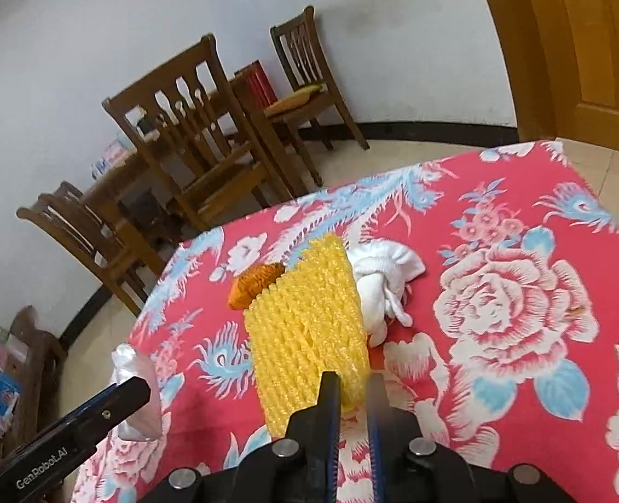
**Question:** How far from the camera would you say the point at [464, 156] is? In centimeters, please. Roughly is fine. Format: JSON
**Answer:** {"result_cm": 36}

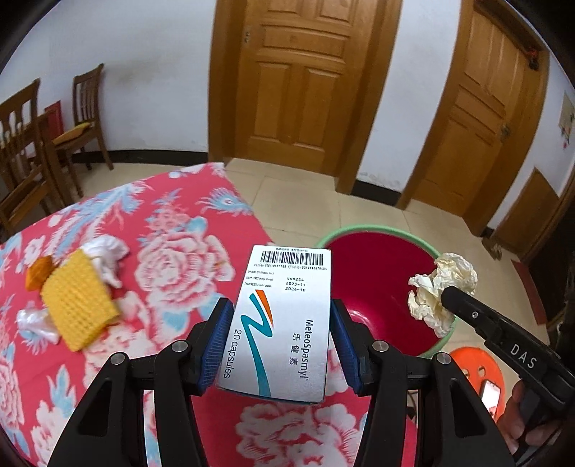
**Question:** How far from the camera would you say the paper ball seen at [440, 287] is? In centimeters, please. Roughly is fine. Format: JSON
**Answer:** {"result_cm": 15}

